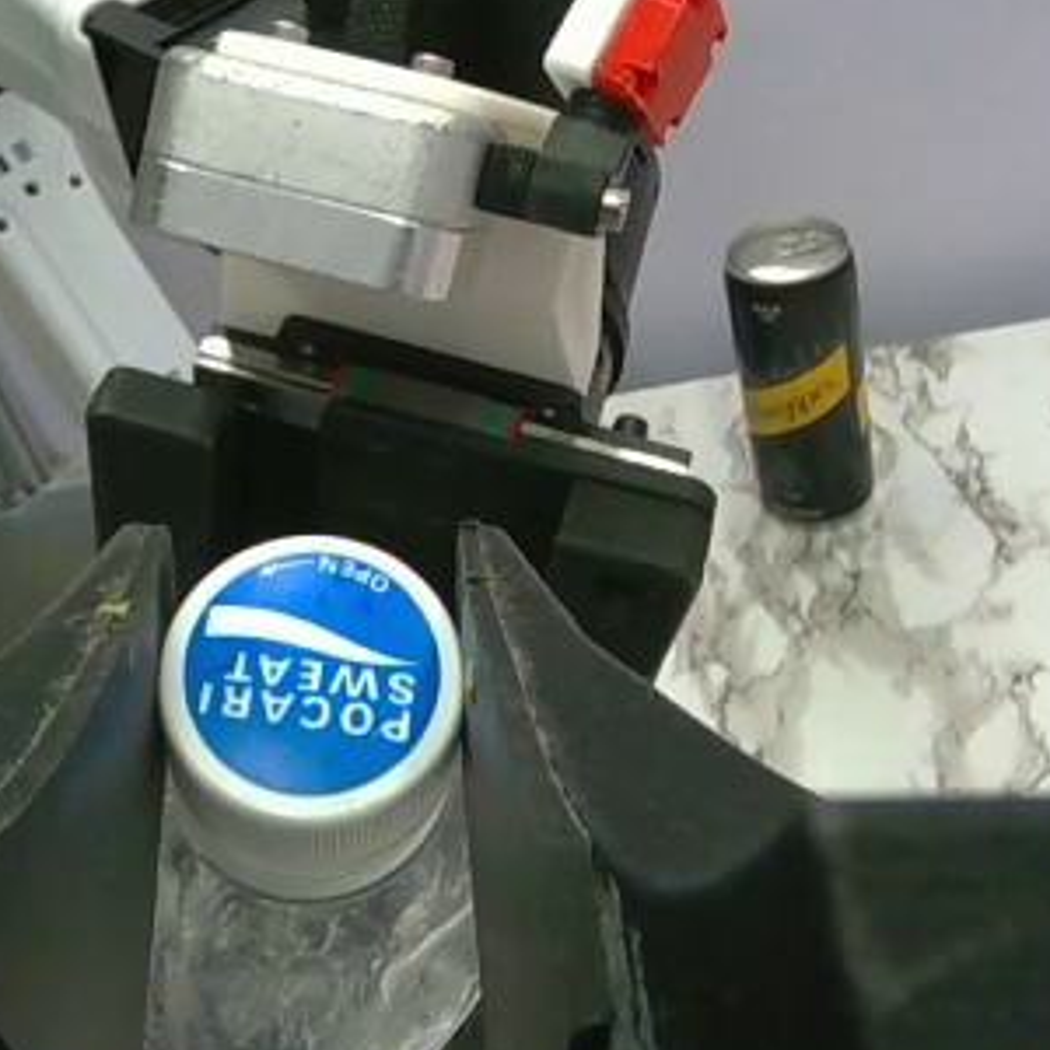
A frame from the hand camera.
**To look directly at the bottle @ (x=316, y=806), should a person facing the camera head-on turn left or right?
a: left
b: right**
b

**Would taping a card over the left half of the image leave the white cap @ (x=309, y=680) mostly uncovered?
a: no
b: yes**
a

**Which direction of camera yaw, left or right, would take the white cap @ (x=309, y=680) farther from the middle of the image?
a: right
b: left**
a

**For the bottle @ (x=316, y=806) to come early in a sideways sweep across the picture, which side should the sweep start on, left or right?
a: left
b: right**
a

